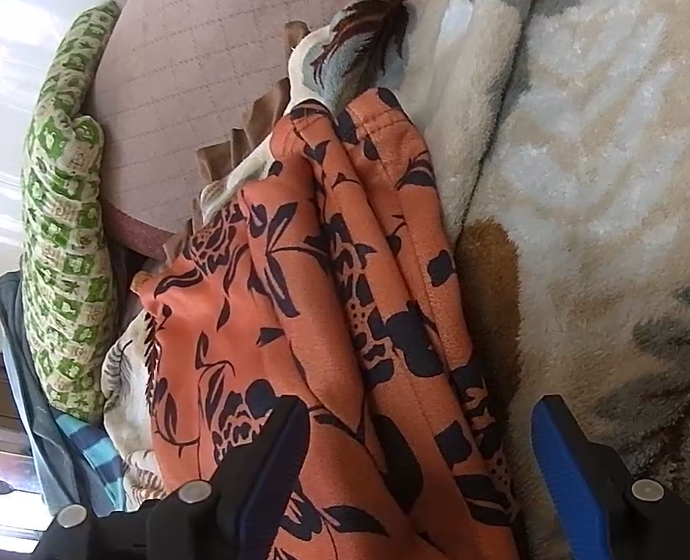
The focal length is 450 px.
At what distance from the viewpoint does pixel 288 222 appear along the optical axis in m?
0.169

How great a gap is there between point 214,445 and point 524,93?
20.3 centimetres

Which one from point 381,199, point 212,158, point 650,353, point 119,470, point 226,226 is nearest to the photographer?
point 650,353

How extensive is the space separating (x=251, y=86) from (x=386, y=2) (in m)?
0.246

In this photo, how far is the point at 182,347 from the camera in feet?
0.837

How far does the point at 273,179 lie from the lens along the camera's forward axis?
0.604ft

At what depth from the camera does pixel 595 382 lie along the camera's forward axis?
4.50 inches

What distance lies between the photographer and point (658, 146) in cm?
11.2

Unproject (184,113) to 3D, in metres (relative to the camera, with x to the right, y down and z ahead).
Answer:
(-0.182, -0.181, 0.452)

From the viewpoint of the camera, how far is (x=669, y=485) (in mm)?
84

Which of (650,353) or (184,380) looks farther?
(184,380)

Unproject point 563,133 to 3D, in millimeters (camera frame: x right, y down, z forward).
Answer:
(77, -54, 142)

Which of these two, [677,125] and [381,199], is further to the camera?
[381,199]

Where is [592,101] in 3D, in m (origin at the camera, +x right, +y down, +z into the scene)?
(0.086, -0.065, 0.134)

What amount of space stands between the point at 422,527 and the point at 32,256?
0.615m

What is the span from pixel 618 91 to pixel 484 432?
126 mm

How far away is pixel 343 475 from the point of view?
0.125 meters

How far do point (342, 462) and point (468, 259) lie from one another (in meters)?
0.089

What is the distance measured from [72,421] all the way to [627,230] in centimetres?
79.2

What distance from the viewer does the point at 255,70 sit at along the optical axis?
0.423 meters

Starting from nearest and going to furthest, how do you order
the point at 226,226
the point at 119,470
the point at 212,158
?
the point at 226,226 → the point at 212,158 → the point at 119,470

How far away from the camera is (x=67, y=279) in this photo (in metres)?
0.527

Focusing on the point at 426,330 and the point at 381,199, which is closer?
the point at 426,330
